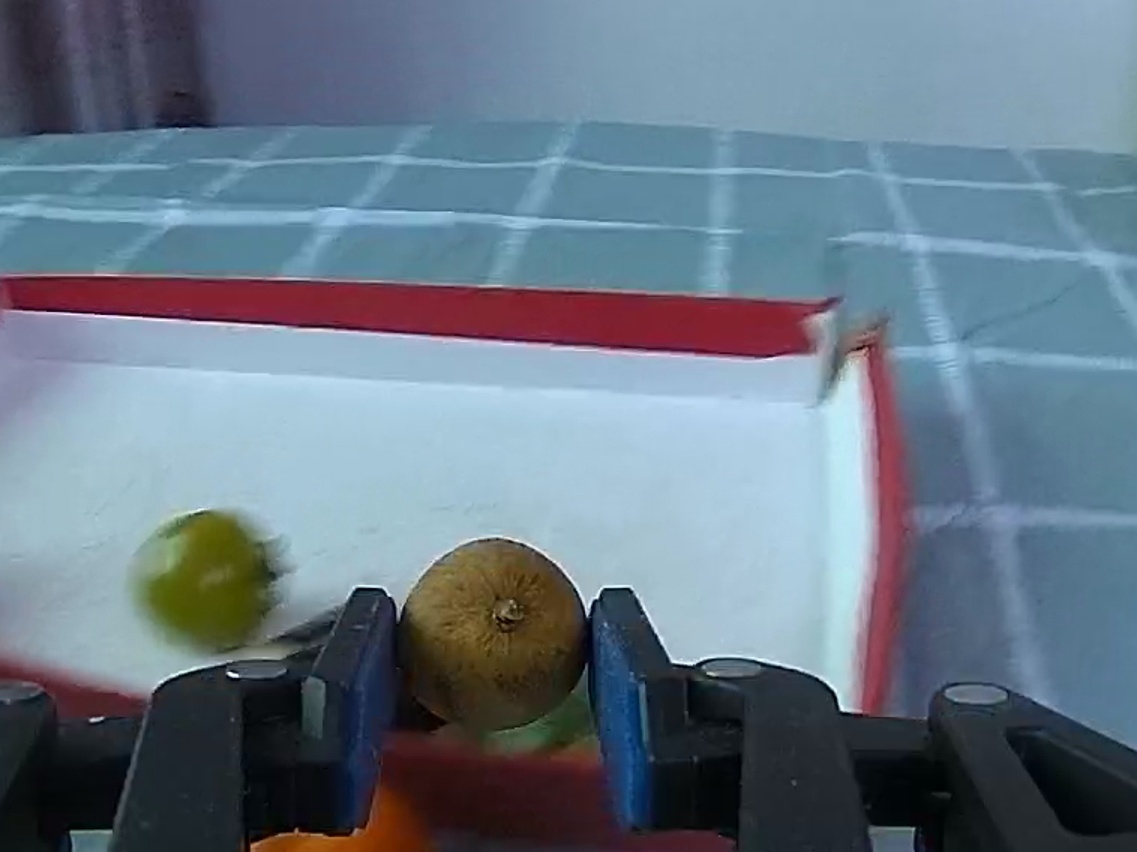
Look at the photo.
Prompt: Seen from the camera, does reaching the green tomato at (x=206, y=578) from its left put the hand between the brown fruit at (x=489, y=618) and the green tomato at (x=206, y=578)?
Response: no

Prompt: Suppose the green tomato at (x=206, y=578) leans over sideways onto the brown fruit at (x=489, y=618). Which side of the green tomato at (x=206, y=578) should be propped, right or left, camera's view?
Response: right

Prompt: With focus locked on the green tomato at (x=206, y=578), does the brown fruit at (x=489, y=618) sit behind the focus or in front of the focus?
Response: in front of the focus

